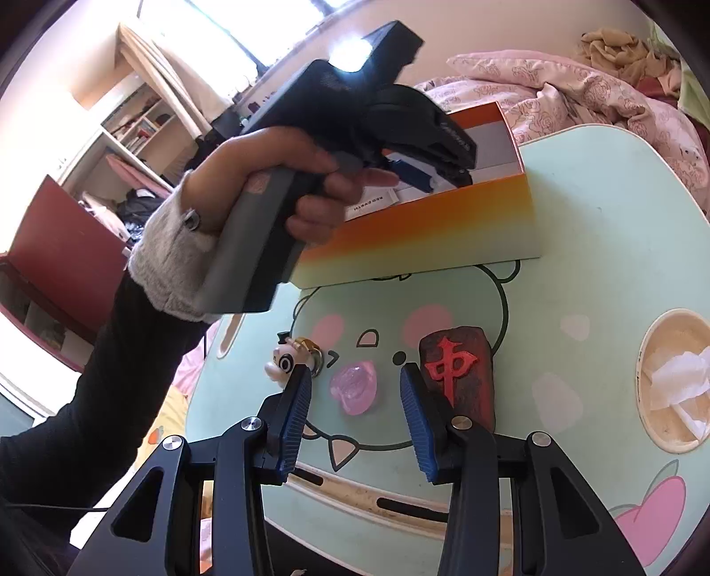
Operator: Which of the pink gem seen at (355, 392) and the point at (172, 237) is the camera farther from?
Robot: the pink gem seen at (355, 392)
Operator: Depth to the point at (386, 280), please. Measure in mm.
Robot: 227 millimeters
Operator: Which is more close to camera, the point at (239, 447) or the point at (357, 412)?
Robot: the point at (239, 447)
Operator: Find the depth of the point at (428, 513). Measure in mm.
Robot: 116 millimeters
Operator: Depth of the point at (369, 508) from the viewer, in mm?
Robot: 138 millimeters
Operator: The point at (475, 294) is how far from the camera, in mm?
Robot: 170 millimeters
